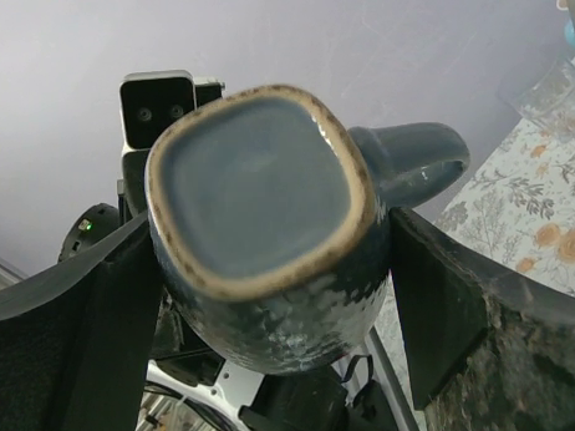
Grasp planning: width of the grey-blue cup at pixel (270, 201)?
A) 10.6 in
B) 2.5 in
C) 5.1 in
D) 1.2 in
B
